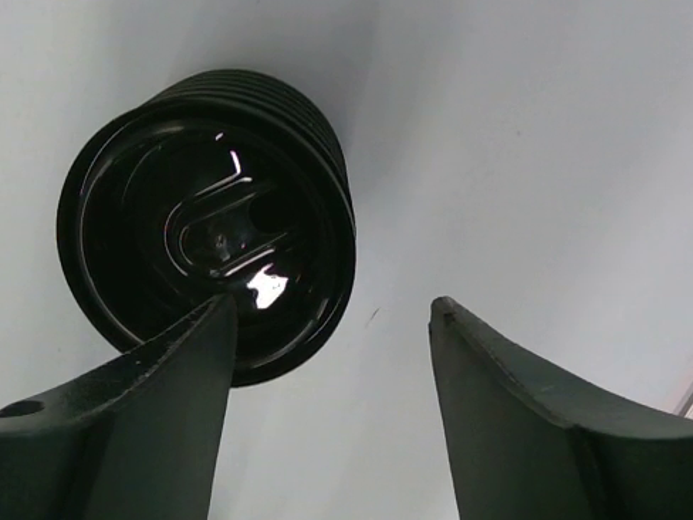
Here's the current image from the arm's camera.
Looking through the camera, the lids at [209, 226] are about 6.9in away.
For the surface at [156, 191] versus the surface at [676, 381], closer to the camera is the surface at [156, 191].
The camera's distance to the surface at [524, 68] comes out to 9.1in.
